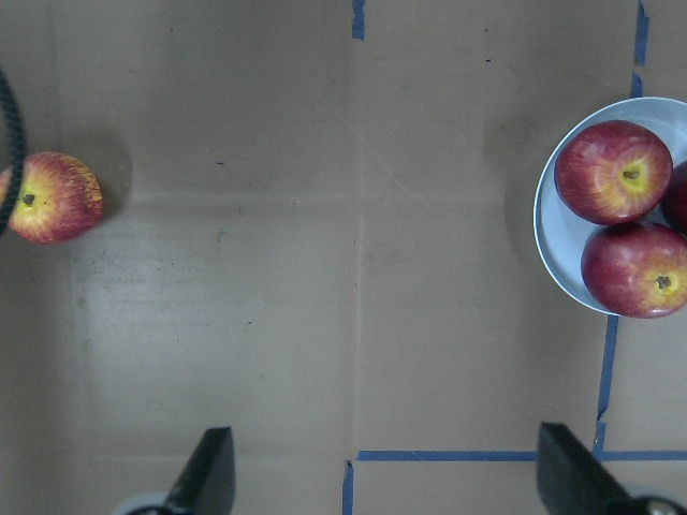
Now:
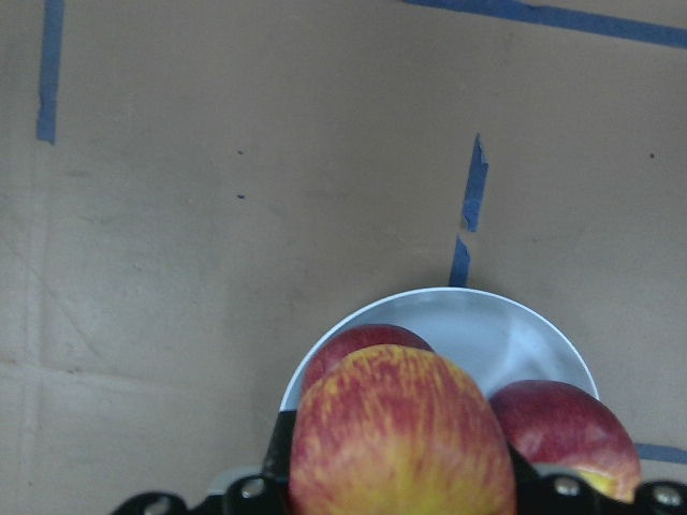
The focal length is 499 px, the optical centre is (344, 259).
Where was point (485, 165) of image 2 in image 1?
[647, 18]
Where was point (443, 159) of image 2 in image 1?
[619, 17]
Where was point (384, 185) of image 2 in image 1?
[582, 40]
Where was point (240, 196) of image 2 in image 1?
[488, 60]
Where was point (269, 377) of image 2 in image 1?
[514, 185]
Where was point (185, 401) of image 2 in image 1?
[458, 211]
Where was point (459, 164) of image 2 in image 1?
[630, 20]
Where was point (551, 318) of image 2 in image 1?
out of view
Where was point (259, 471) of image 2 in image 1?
on the gripper
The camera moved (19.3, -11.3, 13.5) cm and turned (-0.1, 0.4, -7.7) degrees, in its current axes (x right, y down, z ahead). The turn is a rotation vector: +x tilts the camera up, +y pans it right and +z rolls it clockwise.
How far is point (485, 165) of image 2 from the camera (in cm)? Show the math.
Same point in image 1: (647, 18)
Lens distortion: small
With the camera's turn undone = (647, 18) rotated by (0.1, -0.4, 7.7) degrees = (672, 60)
Disparity in x = 672 − 485 = 187 px
Pixels from centre = 672 − 344 = 328 px
Depth = (focal length × move right − pixels from centre × move ahead) ÷ disparity = (499 × 19.3 − 328 × 13.5) ÷ 187 = (9630.7 − 4428) ÷ 187 = 5202.7 ÷ 187 = 27.8 cm
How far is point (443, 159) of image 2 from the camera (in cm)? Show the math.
Same point in image 1: (619, 17)
Lens distortion: small
With the camera's turn undone = (619, 17) rotated by (0.1, -0.4, 7.7) degrees = (645, 56)
Disparity in x = 645 − 443 = 202 px
Pixels from centre = 645 − 344 = 301 px
Depth = (focal length × move right − pixels from centre × move ahead) ÷ disparity = (499 × 19.3 − 301 × 13.5) ÷ 202 = (9630.7 − 4063.5) ÷ 202 = 5567.2 ÷ 202 = 27.6 cm
